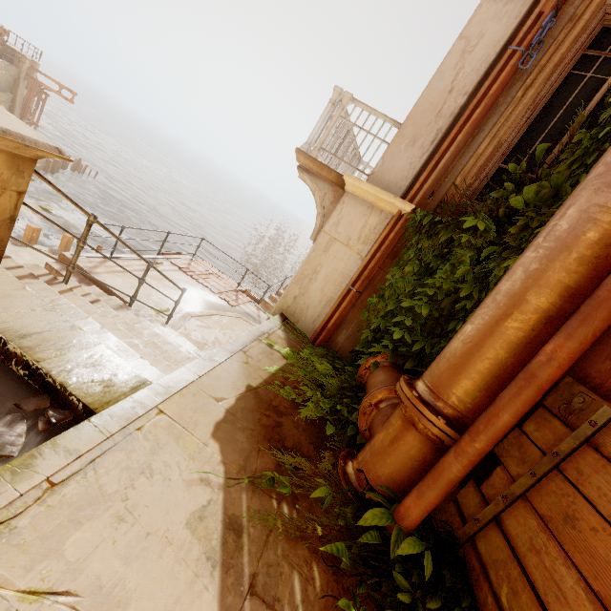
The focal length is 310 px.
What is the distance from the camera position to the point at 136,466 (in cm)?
162

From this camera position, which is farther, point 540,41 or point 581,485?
point 540,41

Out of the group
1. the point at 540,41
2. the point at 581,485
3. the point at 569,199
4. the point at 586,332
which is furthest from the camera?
the point at 540,41

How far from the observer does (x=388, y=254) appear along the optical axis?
14.8 feet

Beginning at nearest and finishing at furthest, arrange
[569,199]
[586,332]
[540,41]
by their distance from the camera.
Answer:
[586,332] < [569,199] < [540,41]

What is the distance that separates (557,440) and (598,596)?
83cm

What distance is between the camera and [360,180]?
460cm

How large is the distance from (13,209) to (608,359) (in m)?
4.70

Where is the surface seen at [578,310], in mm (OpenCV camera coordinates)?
(1551, 30, 1738)

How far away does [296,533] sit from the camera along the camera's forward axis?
1789 mm

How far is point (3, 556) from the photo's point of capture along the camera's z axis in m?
1.09

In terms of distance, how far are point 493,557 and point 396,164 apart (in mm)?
4577

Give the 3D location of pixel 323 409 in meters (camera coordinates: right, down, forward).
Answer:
(0.19, 1.09, 3.23)

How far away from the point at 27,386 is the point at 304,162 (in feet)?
15.4

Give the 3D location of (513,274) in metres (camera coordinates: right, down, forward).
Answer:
(1.44, -0.21, 2.11)

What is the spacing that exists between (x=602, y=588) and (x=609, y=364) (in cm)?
136

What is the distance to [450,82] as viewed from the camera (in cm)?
431

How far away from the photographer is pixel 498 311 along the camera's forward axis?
2.07 m

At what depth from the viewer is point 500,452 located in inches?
95.6

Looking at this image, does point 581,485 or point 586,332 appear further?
point 581,485

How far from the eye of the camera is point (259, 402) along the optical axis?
8.93 ft

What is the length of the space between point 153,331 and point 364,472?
3447mm

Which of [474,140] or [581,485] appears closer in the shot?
[581,485]
